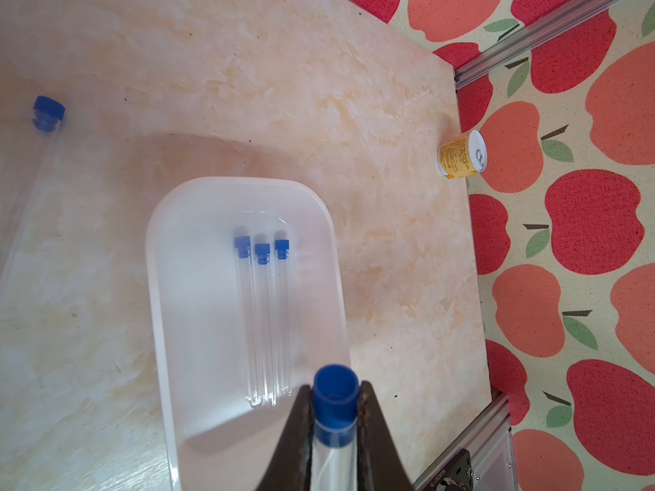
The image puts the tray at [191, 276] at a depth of 0.255 m.
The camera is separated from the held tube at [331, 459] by 0.089 m.
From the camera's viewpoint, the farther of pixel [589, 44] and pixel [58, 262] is pixel [589, 44].
